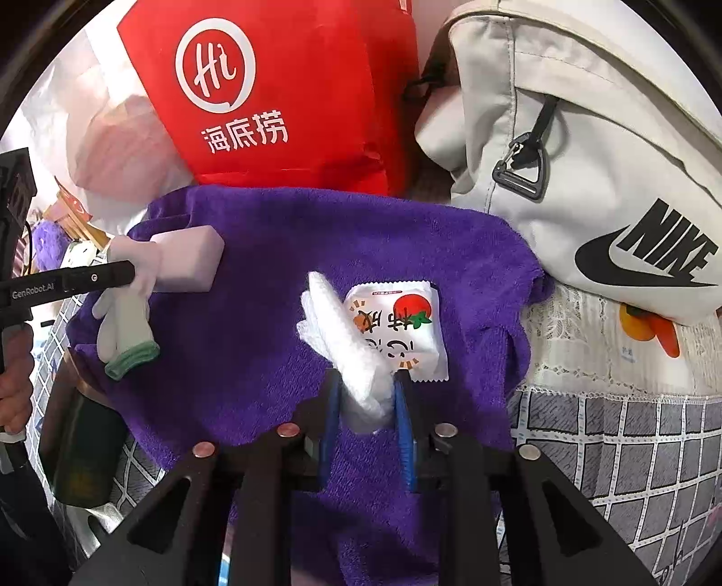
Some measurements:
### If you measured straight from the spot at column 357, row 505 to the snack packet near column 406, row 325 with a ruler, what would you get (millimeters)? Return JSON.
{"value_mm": 103}

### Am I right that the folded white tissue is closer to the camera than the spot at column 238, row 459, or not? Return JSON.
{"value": false}

